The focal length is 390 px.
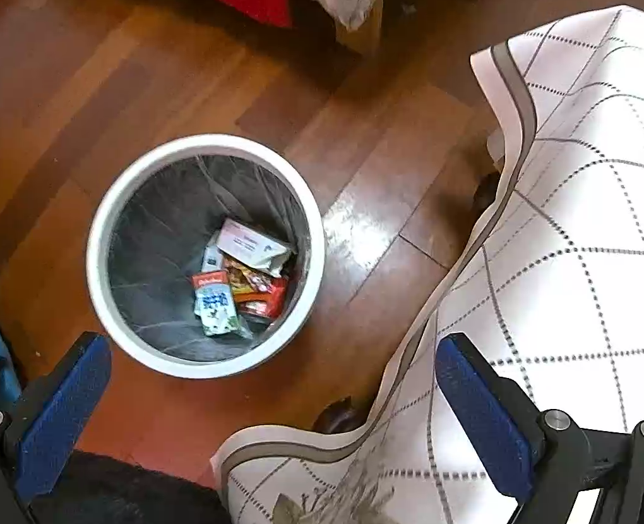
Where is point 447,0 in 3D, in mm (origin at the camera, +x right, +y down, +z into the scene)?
(311, -583, 713)

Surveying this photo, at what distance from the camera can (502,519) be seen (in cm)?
14.8

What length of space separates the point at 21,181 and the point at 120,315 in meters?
0.608

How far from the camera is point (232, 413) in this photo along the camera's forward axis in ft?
1.868

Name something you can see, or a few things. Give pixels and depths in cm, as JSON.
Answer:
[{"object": "white patterned cloth", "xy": [591, 237], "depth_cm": 17.3}]

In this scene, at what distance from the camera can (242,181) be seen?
1.399 ft

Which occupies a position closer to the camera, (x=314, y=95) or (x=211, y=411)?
(x=211, y=411)

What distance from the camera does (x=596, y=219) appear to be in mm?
175

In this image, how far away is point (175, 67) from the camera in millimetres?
702

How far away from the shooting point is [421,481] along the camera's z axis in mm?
159

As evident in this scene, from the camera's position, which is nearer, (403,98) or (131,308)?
(131,308)

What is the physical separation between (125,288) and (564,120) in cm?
45.8

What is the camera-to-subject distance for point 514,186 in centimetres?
32.8

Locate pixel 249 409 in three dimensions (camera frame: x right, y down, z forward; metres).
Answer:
(-0.106, 0.232, 0.569)

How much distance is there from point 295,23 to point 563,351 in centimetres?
79.1

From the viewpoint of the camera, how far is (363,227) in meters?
0.620

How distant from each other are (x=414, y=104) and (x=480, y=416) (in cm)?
66.8

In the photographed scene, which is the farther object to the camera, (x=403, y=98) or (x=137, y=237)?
(x=403, y=98)
